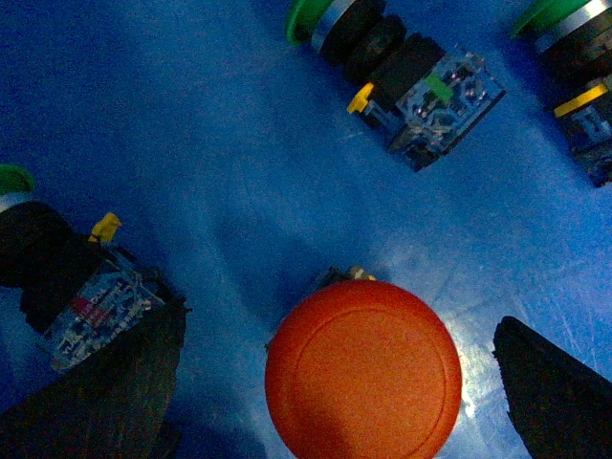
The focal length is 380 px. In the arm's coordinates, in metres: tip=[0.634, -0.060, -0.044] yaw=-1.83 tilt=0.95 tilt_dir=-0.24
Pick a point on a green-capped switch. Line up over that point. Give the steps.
Green-capped switch: at (71, 286)
Going straight down, the gripper lands at: (338, 315)
Offset right in the picture ≈ -0.081 m
Offset up in the picture ≈ 0.010 m
Picture right, in the arm's axes = (cos(yaw), sin(yaw)) = (cos(-1.83), sin(-1.83)) = (-0.256, -0.967)
Picture up, in the arm's axes = (-sin(yaw), cos(yaw)) = (0.967, -0.256)
Move = offset right × picture right + offset up × picture up = -0.081 × (-0.256, -0.967) + 0.010 × (0.967, -0.256) = (0.030, 0.076) m
Target = tip + move = (0.634, -0.060) + (0.030, 0.076) = (0.664, 0.016) m
Distance to move = √(0.030² + 0.076²) = 0.082 m
Already lined up (within 0.02 m)? 0.082 ≥ 0.02, so no
